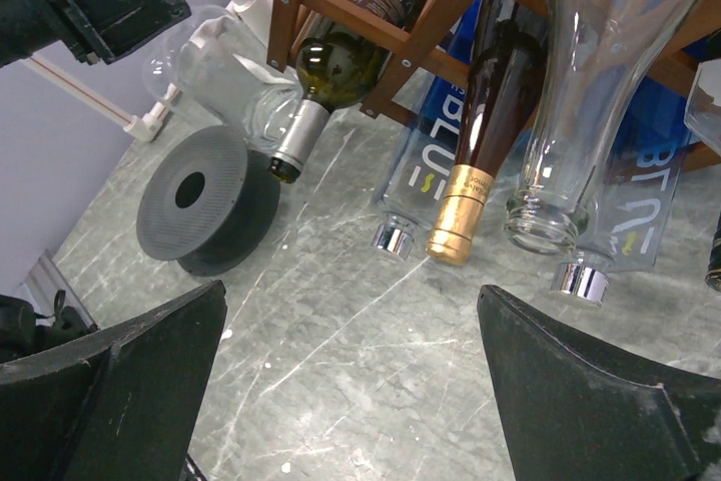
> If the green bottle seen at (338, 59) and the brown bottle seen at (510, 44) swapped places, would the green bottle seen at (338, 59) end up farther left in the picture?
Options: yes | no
no
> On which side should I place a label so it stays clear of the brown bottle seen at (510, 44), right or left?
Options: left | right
left
